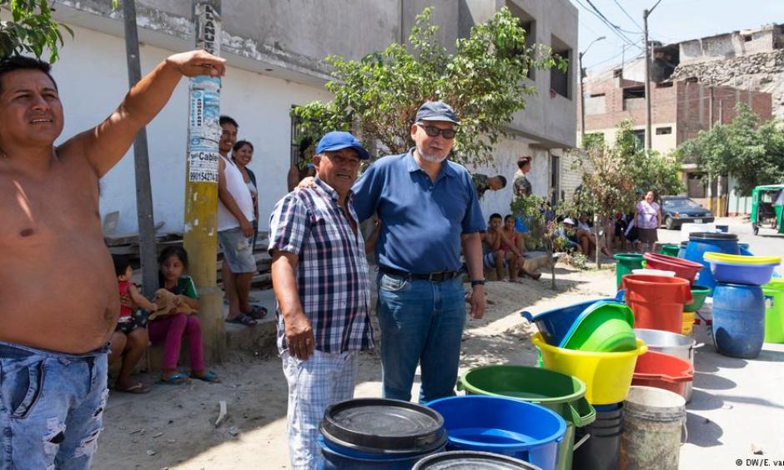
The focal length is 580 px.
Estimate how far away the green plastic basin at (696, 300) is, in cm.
593.4
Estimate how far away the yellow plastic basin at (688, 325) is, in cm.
563.3
